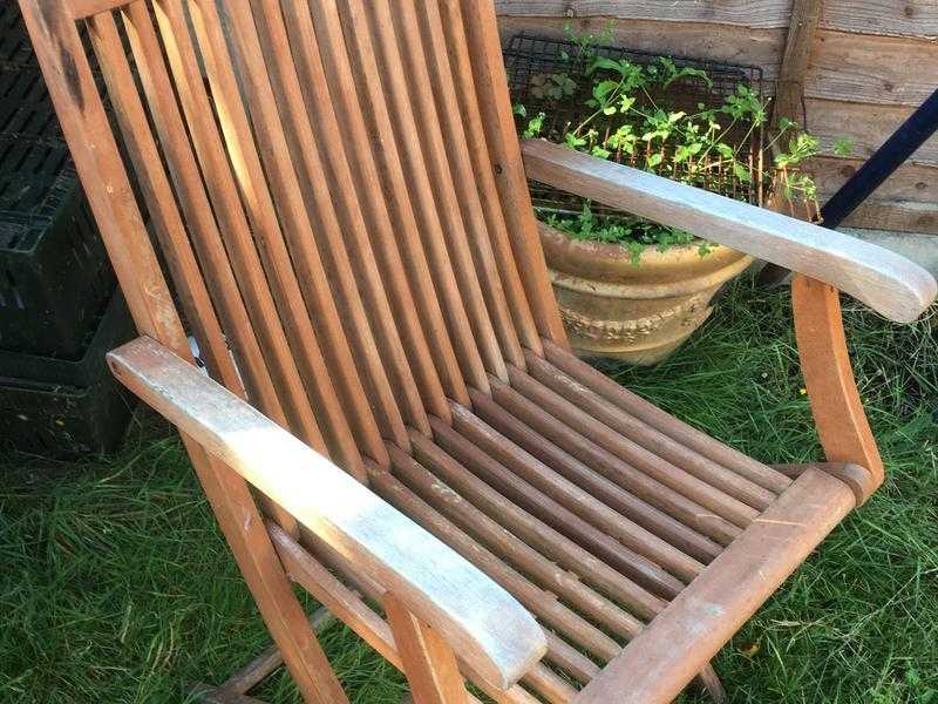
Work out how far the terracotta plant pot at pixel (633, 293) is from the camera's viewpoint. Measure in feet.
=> 6.5
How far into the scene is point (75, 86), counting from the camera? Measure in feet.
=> 4.4
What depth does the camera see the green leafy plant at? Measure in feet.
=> 6.8
